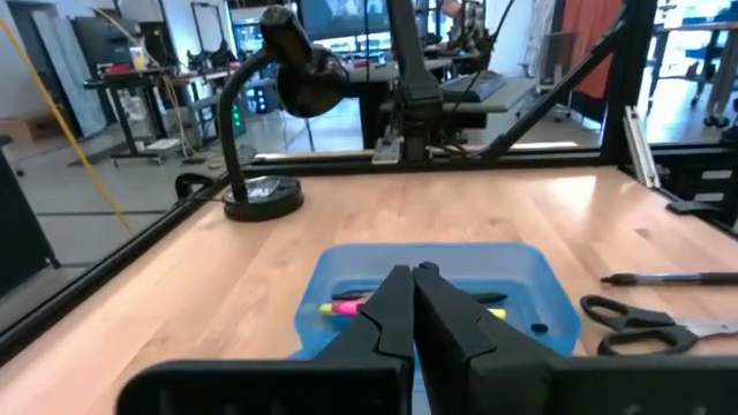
Estimate the camera's range to pixel (105, 244).
A) 133.1 in
B) 90.1 in
B) 90.1 in
Tell me if pixel (361, 170) is beyond 10 in from the camera.
A) Yes
B) No
A) Yes
Length of the straight line joining pixel (361, 170) and pixel (565, 266)?
A) 7.5 in
B) 16.4 in
B) 16.4 in
Check the photo: how much farther is pixel (544, 67) than pixel (694, 324)?
A) 130.8 in
B) 44.7 in
C) 76.4 in
D) 223.8 in
A) 130.8 in
Report the depth value at pixel (565, 266).
A) 30.9 in
B) 15.6 in
C) 7.8 in
D) 3.9 in
B) 15.6 in
how far away is pixel (587, 250) from the camera in this shot
A) 16.5 in
B) 10.8 in
C) 25.2 in
D) 38.5 in
A) 16.5 in
Could you estimate how far pixel (513, 311) is from the camera?
A) 13.3 in
B) 24.8 in
A) 13.3 in
How far is pixel (587, 250) to pixel (544, 67)?
A) 72.7 in
B) 150.0 in
B) 150.0 in
